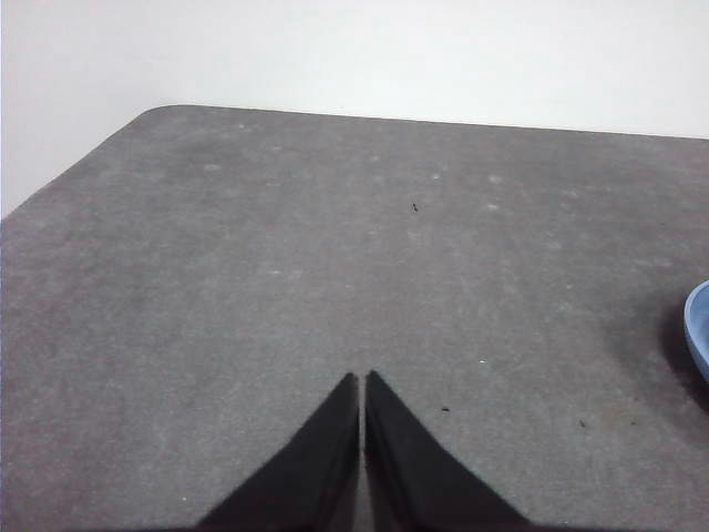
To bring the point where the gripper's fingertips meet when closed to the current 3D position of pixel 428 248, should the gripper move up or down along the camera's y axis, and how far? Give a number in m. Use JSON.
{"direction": "up", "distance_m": 0.044}

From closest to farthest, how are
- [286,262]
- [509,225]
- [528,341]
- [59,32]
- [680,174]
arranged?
1. [528,341]
2. [286,262]
3. [509,225]
4. [680,174]
5. [59,32]

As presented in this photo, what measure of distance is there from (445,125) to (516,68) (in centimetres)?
11.4

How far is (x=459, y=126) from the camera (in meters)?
0.695

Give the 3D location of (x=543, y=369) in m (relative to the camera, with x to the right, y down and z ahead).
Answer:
(0.108, 0.062, 0.302)

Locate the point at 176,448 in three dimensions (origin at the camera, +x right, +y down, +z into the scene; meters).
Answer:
(-0.088, 0.086, 0.241)

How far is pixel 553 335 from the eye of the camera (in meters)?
0.329

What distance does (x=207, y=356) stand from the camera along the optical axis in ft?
0.962

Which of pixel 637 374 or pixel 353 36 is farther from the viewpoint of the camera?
pixel 353 36

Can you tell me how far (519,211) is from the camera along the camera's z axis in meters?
0.484

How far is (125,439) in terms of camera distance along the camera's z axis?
243mm

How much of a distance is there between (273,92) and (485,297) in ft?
1.522

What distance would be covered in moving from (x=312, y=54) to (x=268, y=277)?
40.8cm

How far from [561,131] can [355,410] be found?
698 millimetres

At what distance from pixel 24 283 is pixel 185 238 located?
111mm

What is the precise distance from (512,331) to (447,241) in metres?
0.118

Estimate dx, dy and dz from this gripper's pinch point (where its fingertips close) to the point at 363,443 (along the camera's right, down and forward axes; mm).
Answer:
(0, 56, 121)

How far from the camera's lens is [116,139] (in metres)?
0.577

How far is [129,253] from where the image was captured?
37.9 centimetres

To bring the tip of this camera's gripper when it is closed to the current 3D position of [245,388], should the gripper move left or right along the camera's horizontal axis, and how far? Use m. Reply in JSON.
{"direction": "left", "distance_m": 0.065}

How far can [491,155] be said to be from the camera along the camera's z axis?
60.5cm

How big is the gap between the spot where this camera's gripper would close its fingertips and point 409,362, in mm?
180

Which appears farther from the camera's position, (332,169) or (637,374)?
(332,169)

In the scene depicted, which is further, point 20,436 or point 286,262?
point 286,262

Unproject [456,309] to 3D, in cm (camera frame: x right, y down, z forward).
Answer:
(6.5, 3.0, 34.6)

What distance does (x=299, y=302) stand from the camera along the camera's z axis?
342mm

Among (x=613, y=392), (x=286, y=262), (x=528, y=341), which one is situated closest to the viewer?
(x=613, y=392)
